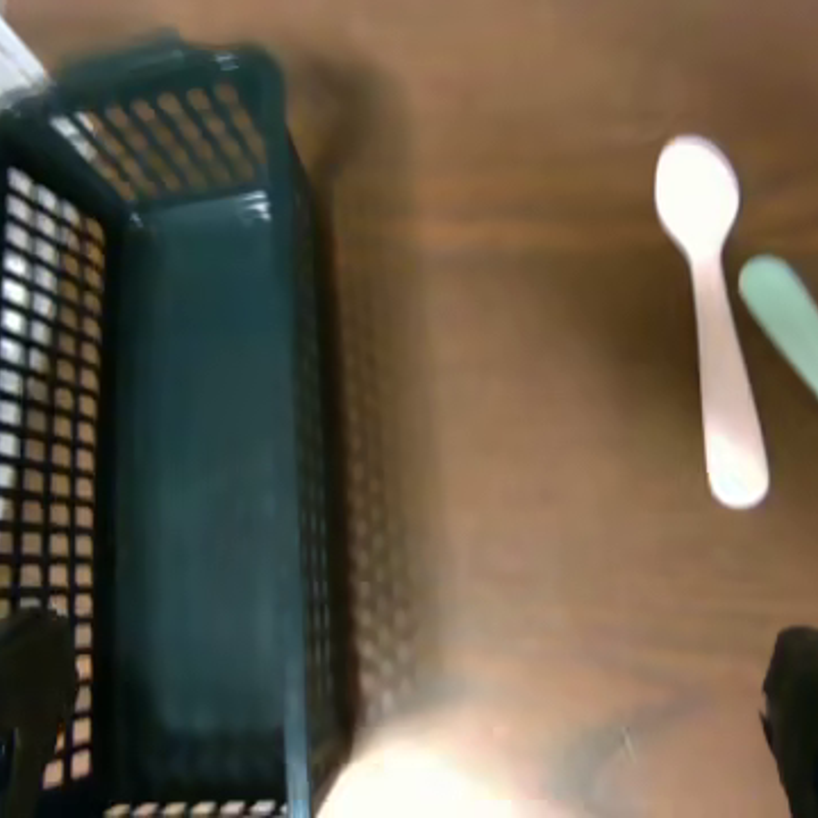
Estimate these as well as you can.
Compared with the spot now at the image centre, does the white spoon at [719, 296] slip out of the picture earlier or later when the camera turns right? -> Later
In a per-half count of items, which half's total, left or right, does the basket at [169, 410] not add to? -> Right
